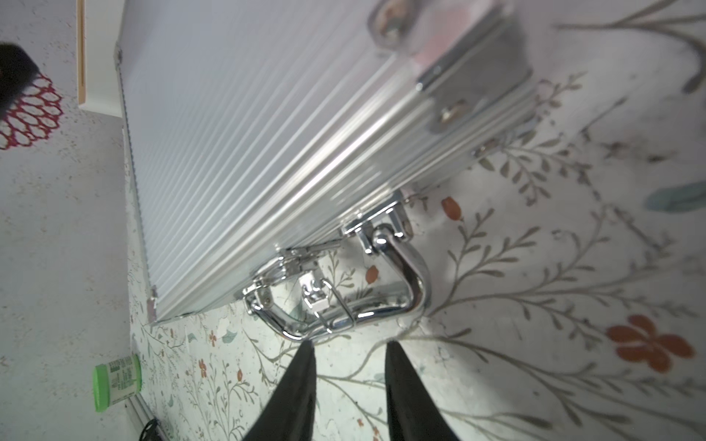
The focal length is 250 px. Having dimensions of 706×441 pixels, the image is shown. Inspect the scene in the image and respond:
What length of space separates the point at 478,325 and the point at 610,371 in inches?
1.40

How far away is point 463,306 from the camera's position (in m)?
0.098

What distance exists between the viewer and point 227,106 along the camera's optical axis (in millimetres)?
92

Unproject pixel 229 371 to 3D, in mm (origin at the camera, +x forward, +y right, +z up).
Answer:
(227, -111, -133)

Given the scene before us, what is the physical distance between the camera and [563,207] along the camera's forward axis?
0.259 ft

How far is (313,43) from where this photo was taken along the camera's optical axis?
0.208 ft

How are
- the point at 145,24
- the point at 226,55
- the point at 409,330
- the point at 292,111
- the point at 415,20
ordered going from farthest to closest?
1. the point at 145,24
2. the point at 409,330
3. the point at 226,55
4. the point at 292,111
5. the point at 415,20

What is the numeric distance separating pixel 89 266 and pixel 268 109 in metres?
0.671

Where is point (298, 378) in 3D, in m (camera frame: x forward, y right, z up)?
(0.074, -0.015, -0.045)

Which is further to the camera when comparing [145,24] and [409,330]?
[145,24]

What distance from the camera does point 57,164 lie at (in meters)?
0.473

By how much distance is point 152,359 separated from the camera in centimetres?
39.0

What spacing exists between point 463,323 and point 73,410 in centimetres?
76.8

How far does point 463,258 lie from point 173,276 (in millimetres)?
137

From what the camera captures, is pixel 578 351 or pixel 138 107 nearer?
pixel 578 351

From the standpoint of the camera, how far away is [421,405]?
6.5 cm

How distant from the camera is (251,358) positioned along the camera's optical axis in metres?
0.202

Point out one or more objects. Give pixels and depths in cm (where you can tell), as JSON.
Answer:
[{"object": "latch", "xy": [318, 301]}, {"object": "green-lidded jar", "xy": [116, 381], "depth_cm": 41.2}]
